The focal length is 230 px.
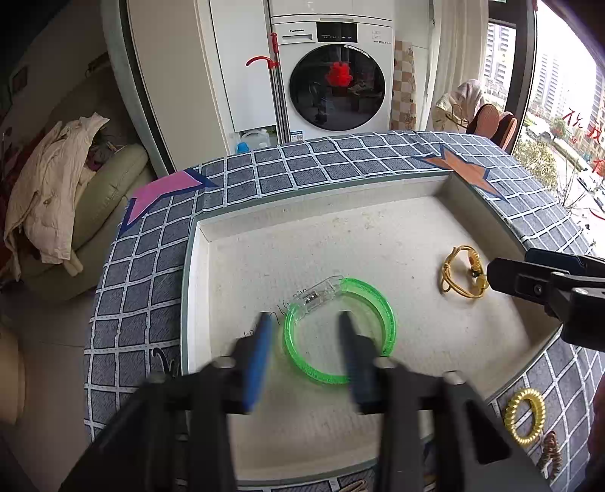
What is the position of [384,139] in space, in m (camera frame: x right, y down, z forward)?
(0.133, -0.199, 0.339)

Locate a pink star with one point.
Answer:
(155, 189)

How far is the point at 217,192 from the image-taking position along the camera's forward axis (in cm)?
28.2

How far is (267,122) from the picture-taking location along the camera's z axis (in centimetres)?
106.8

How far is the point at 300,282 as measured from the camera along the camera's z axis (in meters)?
0.18

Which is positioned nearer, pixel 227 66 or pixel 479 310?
pixel 479 310

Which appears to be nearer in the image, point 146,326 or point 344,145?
point 146,326

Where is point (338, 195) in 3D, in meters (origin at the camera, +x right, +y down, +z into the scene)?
(0.033, -0.061, 0.220)

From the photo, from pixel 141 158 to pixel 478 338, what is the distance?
111.3 cm

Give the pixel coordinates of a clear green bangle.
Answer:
[385,320]

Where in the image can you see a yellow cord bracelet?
(452, 280)

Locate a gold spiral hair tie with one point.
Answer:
[526, 416]

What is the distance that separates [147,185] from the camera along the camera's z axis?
0.32 meters

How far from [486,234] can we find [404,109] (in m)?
1.29

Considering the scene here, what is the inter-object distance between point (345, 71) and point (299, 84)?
9.26 inches

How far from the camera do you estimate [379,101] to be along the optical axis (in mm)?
993

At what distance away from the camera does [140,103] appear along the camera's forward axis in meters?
0.58

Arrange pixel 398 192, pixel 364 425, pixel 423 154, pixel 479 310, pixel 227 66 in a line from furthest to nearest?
pixel 227 66 > pixel 423 154 > pixel 398 192 > pixel 479 310 > pixel 364 425

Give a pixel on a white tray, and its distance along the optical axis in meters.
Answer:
(397, 227), 0.214 meters

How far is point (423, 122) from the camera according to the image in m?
1.15

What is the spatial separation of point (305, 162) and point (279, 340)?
0.804 ft

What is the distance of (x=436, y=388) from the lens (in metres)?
0.07
